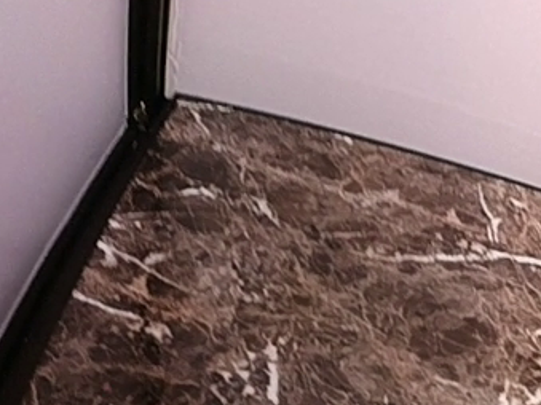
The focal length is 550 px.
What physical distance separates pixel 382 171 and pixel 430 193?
0.147ft

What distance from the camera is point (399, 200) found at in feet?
1.426

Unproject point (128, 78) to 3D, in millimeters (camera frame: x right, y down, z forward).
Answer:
(-132, -116, 492)

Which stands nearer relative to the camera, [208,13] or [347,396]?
[347,396]

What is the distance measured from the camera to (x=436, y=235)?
41.0 centimetres

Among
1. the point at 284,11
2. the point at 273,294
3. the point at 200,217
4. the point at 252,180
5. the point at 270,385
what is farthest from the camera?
the point at 284,11

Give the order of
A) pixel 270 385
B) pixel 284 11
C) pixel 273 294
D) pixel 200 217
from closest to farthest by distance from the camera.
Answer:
pixel 270 385 < pixel 273 294 < pixel 200 217 < pixel 284 11

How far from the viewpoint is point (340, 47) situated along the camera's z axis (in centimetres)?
47.1

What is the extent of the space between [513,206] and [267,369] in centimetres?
28.1

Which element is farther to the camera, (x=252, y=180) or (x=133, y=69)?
(x=133, y=69)

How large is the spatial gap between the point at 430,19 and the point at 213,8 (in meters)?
0.189

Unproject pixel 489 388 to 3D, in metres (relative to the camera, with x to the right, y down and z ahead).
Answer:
(0.139, 0.117, 0.315)

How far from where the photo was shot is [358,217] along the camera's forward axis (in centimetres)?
41.1

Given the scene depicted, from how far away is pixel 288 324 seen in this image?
33.1 centimetres

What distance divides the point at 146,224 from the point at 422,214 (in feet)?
0.699

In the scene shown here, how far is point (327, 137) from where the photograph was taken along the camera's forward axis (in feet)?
1.578

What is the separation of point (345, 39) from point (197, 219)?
0.211 meters

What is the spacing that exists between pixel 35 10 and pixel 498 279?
37.0 centimetres

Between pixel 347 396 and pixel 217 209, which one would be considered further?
pixel 217 209

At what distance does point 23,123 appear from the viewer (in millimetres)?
317

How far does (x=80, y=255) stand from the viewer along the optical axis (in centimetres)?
34.4

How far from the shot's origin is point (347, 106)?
1.663ft

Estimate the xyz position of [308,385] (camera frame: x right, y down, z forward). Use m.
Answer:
(0.022, 0.105, 0.302)
